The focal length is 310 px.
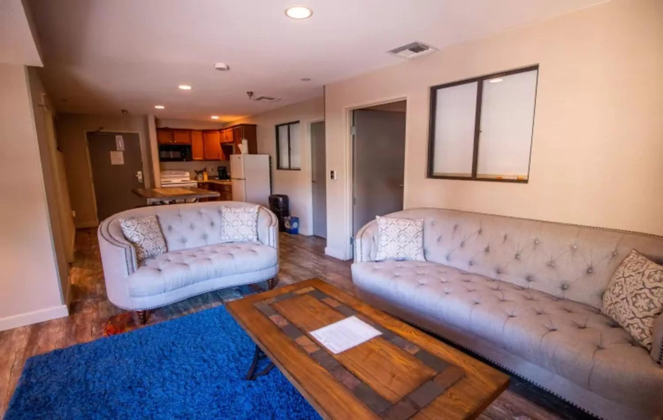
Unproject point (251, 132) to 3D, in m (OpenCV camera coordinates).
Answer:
(-1.69, -1.66, 6.69)

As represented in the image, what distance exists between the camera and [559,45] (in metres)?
2.14

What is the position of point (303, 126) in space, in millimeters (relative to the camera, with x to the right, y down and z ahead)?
(-477, -1419, 5324)

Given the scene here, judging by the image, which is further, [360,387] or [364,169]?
[364,169]

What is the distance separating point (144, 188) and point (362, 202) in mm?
4723

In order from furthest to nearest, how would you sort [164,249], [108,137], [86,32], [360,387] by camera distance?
1. [108,137]
2. [164,249]
3. [86,32]
4. [360,387]

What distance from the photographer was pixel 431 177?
3.08 m

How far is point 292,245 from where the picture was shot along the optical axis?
16.6ft

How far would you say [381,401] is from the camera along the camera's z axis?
1.14 meters

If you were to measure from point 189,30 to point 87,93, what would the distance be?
10.2ft

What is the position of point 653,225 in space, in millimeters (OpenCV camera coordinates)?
(1932, 93, 1888)

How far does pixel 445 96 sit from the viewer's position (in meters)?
2.94

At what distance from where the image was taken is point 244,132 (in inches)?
261

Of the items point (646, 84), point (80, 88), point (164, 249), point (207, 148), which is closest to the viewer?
point (646, 84)

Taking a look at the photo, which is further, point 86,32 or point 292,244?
point 292,244

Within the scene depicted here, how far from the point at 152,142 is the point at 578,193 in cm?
712

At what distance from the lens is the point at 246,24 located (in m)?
2.19

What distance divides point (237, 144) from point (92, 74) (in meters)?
3.49

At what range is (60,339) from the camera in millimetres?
2422

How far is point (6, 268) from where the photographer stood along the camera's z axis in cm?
255

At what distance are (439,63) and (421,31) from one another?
1.74ft

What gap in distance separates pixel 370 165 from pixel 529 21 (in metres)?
2.44

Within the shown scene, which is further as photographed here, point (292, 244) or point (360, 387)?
point (292, 244)
